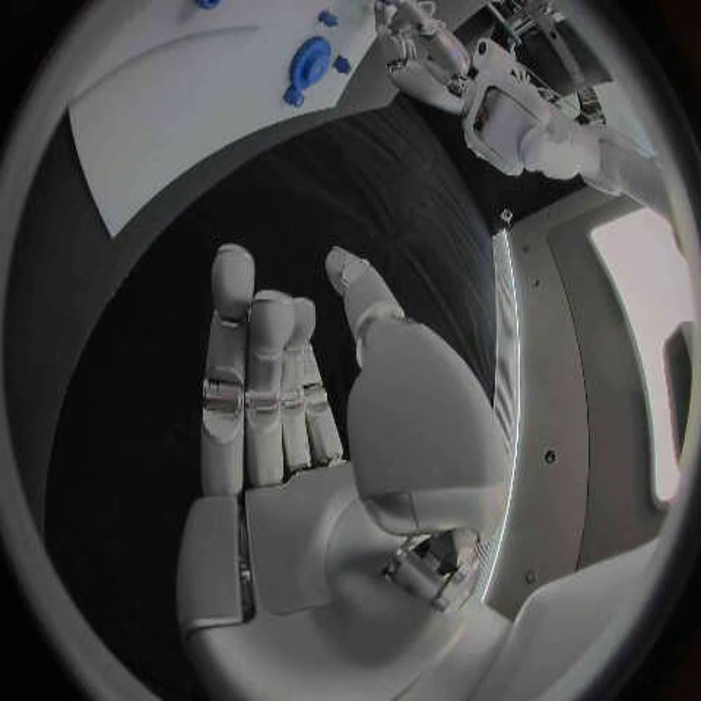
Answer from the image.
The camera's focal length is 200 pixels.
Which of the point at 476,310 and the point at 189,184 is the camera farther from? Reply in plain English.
The point at 476,310, it's more distant.
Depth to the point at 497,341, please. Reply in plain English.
Roughly 63.8 inches from the viewpoint.
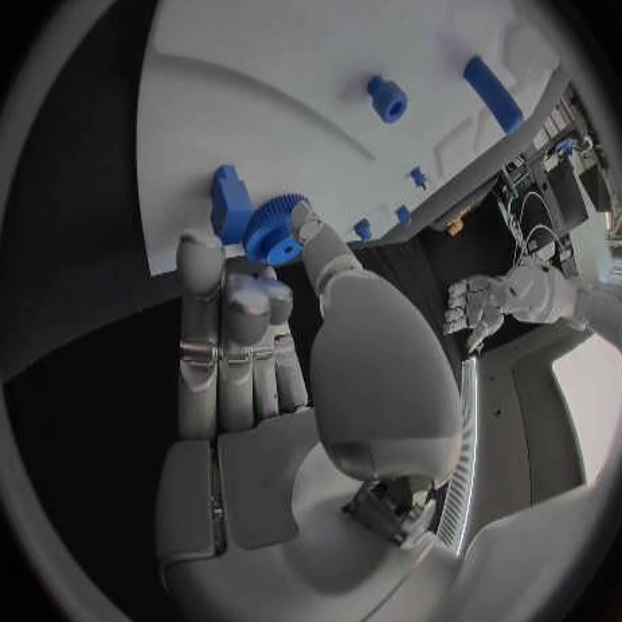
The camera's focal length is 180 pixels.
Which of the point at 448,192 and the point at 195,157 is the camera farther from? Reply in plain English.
The point at 448,192, it's more distant.
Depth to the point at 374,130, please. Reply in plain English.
Roughly 3.6 inches from the viewpoint.
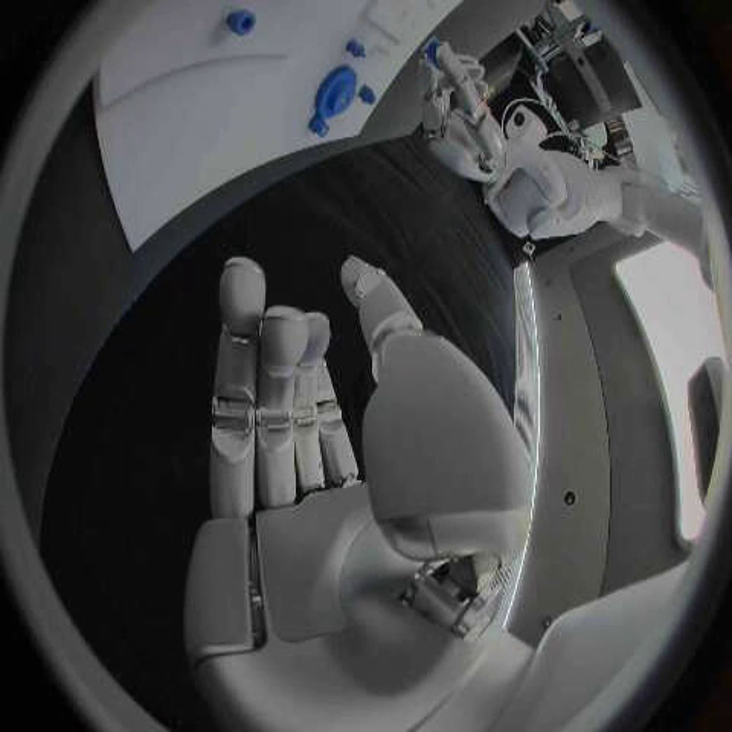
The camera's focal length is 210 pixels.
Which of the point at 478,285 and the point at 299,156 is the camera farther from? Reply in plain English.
The point at 478,285, it's more distant.
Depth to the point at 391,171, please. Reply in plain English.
Roughly 40.1 inches from the viewpoint.
